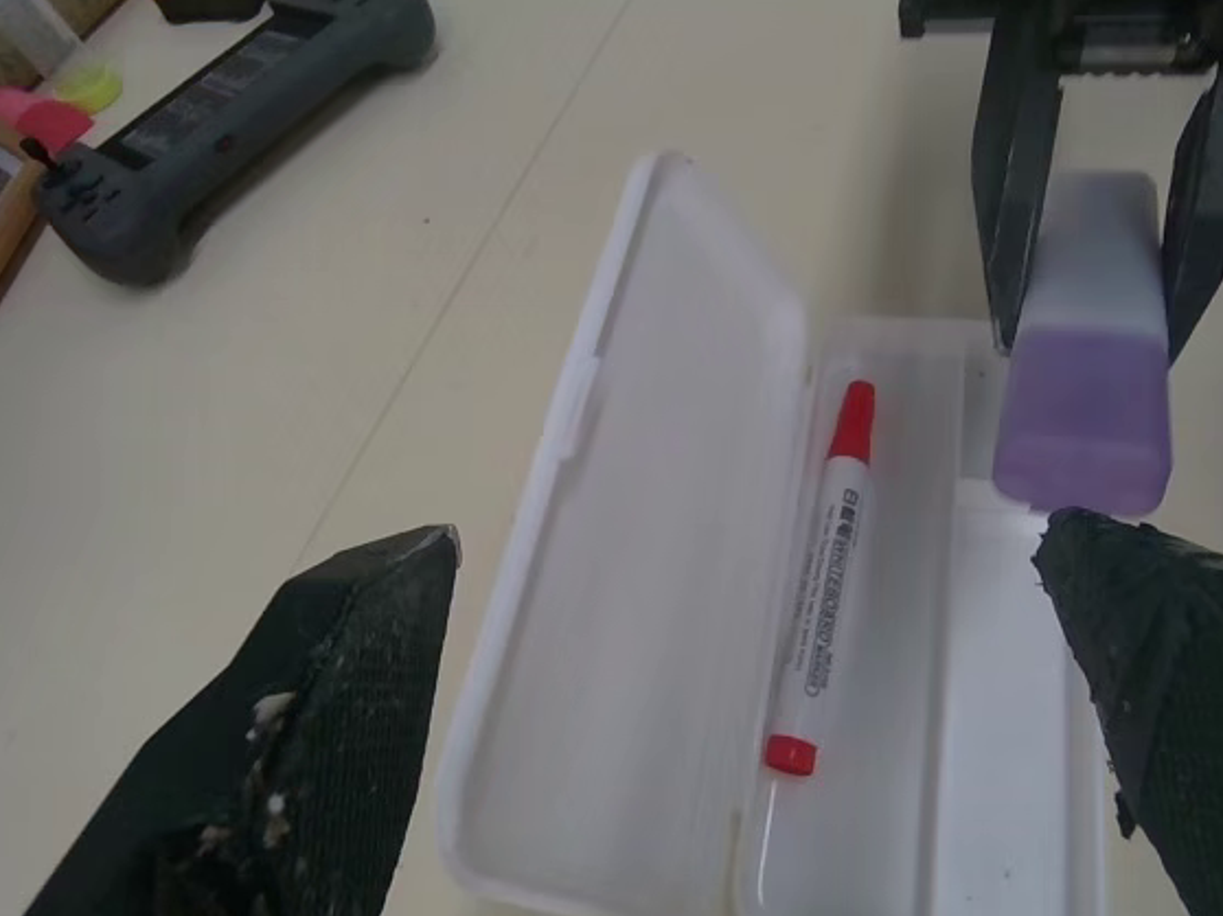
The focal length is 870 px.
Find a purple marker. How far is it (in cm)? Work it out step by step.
Location: (1088, 373)
Edge pixels: (1015, 335), (1170, 348)
Size in the image = √((1170 − 1015)² + (348 − 335)²) = 156 px
Physical size ≈ 2.7 cm
Distance = focal length × physical size ÷ size in the image = 870 × 2.7 ÷ 156 = 15.1 cm
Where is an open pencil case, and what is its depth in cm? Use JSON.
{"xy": [638, 667], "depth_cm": 20.7}
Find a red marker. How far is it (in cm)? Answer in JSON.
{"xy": [818, 579], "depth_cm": 25.0}
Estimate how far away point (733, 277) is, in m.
0.267
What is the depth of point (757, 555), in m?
0.262
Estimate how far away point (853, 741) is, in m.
0.235
